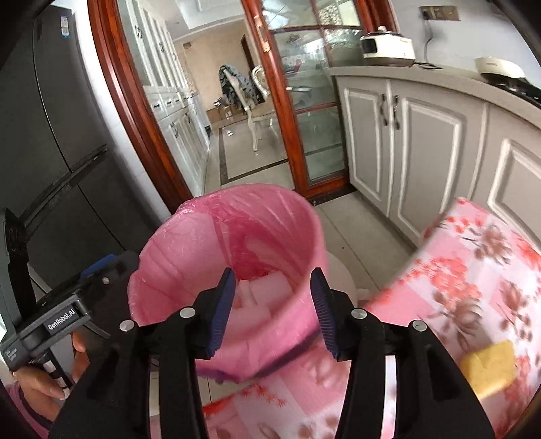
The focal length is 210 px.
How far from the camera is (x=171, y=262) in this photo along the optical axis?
27.6 centimetres

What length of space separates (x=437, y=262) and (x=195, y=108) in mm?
3509

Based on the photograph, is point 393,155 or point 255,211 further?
point 393,155

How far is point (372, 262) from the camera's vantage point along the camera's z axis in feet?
2.870

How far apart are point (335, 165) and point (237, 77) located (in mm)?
1549

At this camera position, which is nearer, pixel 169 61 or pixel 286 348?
pixel 286 348

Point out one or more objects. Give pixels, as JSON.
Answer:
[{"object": "yellow sponge", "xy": [488, 366]}, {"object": "pink floral cloth", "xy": [473, 270]}, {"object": "dark fridge", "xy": [50, 152]}]

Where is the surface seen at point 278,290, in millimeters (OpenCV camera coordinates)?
(9, 107, 318)

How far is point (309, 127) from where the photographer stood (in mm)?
1120

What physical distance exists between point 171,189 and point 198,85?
462.4 cm

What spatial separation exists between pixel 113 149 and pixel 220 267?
898mm

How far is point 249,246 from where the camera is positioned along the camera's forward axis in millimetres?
346

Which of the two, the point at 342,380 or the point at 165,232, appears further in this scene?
the point at 165,232

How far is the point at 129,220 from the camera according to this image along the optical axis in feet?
2.551

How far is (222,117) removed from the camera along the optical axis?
15.215 feet

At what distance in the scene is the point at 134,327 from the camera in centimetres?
6.0

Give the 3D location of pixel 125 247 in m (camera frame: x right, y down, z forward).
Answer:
(-0.595, 0.098, 0.688)

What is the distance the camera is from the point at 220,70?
1798 millimetres
